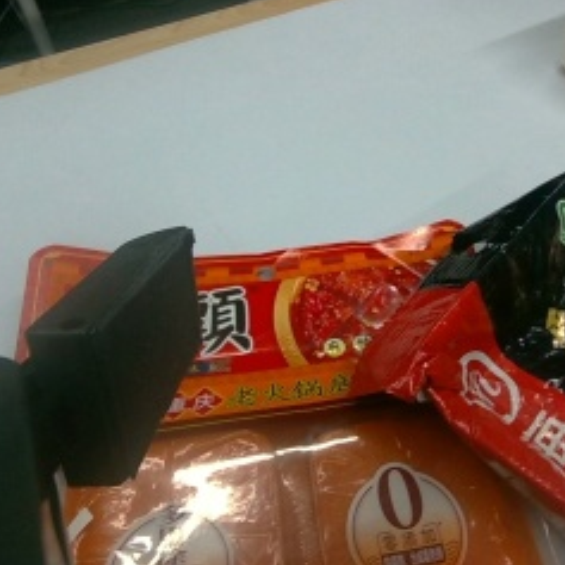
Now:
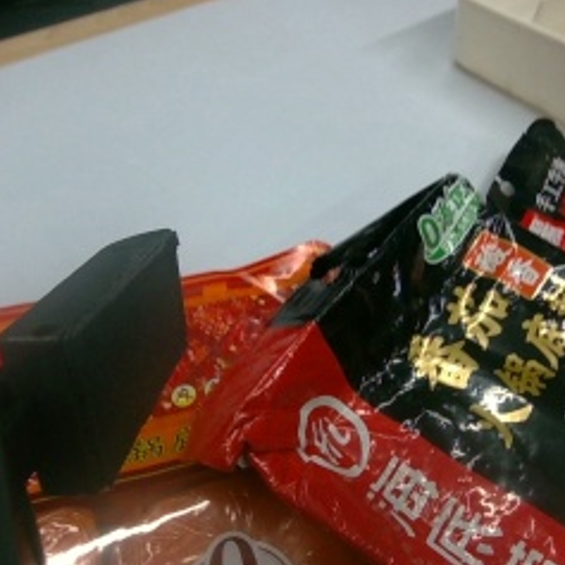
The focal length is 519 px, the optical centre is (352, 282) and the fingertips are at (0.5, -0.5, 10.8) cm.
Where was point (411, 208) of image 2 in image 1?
[547, 193]
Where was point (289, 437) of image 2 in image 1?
[455, 381]
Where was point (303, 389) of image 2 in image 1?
[463, 343]
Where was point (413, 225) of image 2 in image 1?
[552, 207]
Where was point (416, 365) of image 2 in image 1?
[554, 334]
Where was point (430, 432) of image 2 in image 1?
out of view
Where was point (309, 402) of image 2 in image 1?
[466, 354]
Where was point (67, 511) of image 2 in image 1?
[248, 432]
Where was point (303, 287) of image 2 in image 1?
[449, 257]
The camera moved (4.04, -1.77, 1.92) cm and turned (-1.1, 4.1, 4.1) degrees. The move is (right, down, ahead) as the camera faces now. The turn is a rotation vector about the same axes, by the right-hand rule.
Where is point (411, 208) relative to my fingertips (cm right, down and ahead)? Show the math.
Match in image 1: (547, 193)
Lens distortion: small
Without the rotation = (547, 193) rotated by (1.1, -4.1, -4.1) degrees = (499, 173)
Parallax in x = 499 - 411 = 88 px
Pixels from centre = 499 - 352 = 147 px
Depth = (focal length * move right - pixels from centre * move ahead) / parallax = (519 * 4.04 - 147 * 1.92) / 88 = (2096.76 - 282.24) / 88 = 1814.52 / 88 = 20.6 cm
Right of the camera = (x - centre x) * depth / focal length = (411 - 352) * 20.6 / 519 = 2.3 cm
Down from the camera = (y - centre y) * depth / focal length = (208 - 282) * 20.6 / 519 = -2.9 cm
From the fingertips = (right, down, depth) - fingertips = (2.3, -2.9, 20.6) - (0.5, -0.5, 10.8) = (1.8, -2.4, 9.8) cm
If I closed now, would that point be between the fingertips? no
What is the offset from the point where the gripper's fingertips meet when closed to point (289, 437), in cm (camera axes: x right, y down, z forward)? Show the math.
Match in image 1: (455, 381)
Lens distortion: small
Without the rotation = (455, 381) rotated by (1.1, -4.1, -4.1) degrees = (423, 363)
Parallax in x = 423 - 289 = 134 px
Pixels from centre = 423 - 352 = 71 px
Depth = (focal length * move right - pixels from centre * move ahead) / parallax = (519 * 4.04 - 71 * 1.92) / 134 = (2096.76 - 136.32) / 134 = 1960.44 / 134 = 14.6 cm
Right of the camera = (x - centre x) * depth / focal length = (289 - 352) * 14.6 / 519 = -1.8 cm
Down from the camera = (y - centre y) * depth / focal length = (437 - 282) * 14.6 / 519 = 4.4 cm
From the fingertips = (right, down, depth) - fingertips = (-1.8, 4.4, 14.6) - (0.5, -0.5, 10.8) = (-2.3, 4.9, 3.8) cm
If I closed now, would that point be between the fingertips? no
